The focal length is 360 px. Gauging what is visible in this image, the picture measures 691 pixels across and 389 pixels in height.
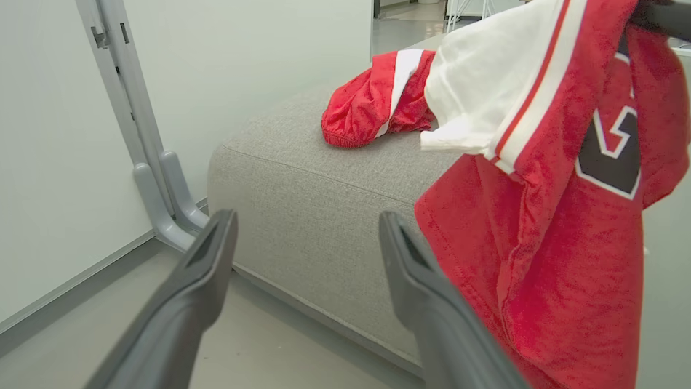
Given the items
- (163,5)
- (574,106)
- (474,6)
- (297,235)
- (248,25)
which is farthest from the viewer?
(474,6)

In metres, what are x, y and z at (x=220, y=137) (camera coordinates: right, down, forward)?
(-0.314, -0.145, 0.866)

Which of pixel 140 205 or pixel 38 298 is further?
pixel 140 205

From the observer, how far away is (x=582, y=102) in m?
0.205

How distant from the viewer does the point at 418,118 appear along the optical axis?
485 mm

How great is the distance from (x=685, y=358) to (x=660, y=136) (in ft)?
2.089

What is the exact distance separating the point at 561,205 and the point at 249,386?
0.521 metres

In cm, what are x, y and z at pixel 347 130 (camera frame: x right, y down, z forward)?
(0.2, -8.2, 46.6)

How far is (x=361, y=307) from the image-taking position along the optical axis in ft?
1.573

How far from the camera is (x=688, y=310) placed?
700 millimetres

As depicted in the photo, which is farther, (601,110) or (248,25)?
(248,25)

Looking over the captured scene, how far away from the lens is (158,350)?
2.35 inches

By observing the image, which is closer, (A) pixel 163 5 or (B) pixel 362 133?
(B) pixel 362 133

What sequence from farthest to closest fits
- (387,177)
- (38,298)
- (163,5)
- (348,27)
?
1. (348,27)
2. (163,5)
3. (38,298)
4. (387,177)

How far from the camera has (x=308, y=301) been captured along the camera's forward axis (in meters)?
0.545

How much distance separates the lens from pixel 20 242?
532 millimetres

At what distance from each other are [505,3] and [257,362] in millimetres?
3880

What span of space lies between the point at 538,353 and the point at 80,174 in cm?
72.1

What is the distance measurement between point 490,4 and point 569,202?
3.999 meters

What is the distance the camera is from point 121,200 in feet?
2.227

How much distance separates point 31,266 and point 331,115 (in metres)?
0.592

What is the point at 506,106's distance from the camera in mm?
225

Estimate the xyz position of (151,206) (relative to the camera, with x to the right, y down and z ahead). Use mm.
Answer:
(-422, 27, 730)
